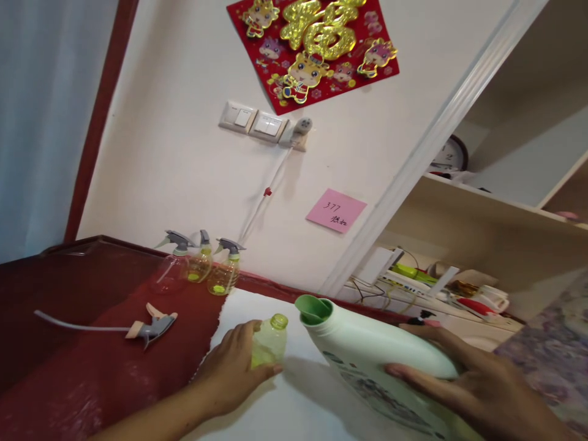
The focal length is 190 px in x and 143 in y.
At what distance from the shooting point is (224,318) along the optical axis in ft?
1.329

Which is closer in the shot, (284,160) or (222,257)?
(284,160)

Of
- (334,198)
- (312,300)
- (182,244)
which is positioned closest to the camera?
(312,300)

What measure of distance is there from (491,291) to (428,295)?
1.194 feet

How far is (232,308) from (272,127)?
62.0cm

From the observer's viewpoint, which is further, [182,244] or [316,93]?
[316,93]

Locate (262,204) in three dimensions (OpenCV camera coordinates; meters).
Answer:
(-0.098, -0.064, 0.572)

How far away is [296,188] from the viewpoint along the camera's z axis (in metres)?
0.574

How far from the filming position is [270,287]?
62.0 centimetres

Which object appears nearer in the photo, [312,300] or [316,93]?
[312,300]

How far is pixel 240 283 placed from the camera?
587mm

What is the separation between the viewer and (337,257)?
656mm

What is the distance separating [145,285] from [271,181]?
488 mm

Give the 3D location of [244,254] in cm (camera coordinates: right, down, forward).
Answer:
(-16.3, 14.8, 60.8)

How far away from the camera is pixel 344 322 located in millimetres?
253

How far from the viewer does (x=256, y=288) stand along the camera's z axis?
598 millimetres

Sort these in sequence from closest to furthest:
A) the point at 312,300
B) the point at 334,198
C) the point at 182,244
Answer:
the point at 312,300 → the point at 182,244 → the point at 334,198

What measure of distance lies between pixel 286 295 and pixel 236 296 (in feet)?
0.576

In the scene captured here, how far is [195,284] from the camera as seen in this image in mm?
490

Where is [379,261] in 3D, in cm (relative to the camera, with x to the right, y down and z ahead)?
(28.7, 18.5, 72.3)

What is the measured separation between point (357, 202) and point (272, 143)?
33.7 cm

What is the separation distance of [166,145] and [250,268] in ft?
1.799

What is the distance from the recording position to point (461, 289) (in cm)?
113.3
